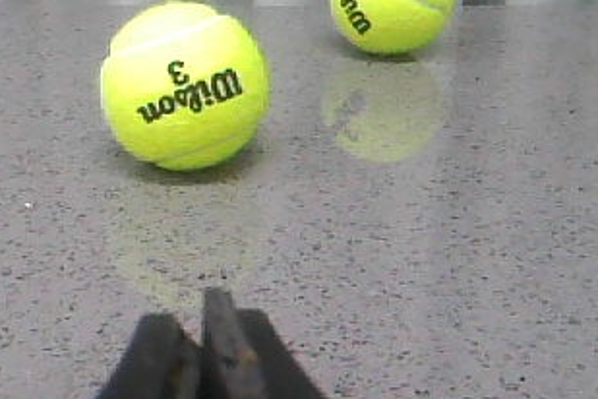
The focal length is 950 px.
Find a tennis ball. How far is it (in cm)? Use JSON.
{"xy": [184, 70], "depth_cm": 34.8}
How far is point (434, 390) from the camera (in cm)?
25.2
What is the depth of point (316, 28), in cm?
59.3
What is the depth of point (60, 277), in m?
0.306
